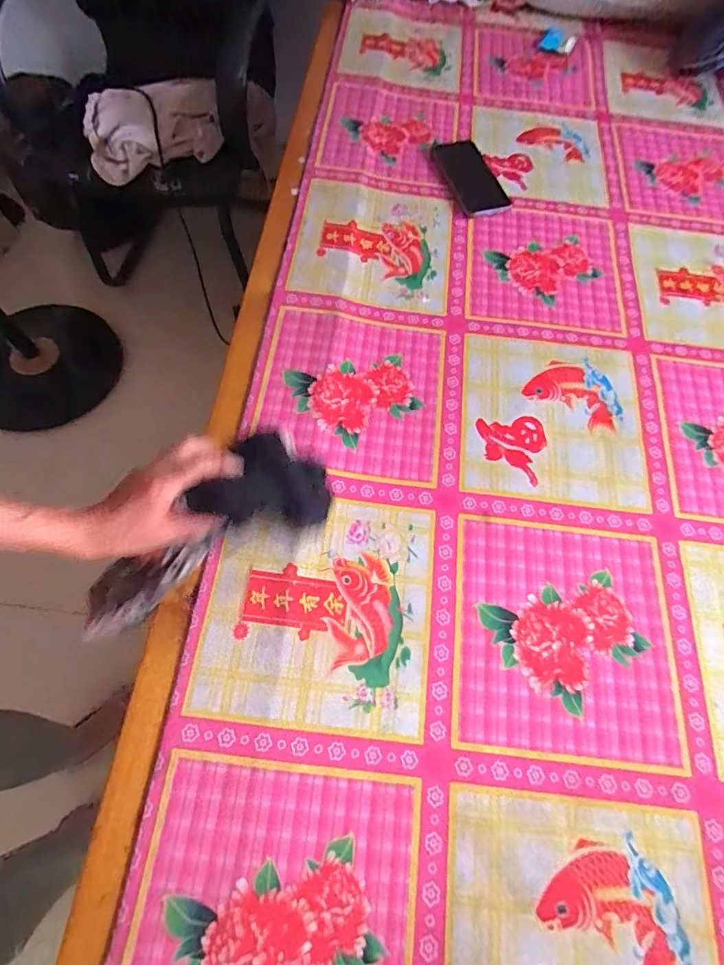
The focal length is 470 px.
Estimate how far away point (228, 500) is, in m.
0.441
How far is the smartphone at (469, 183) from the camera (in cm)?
75.0
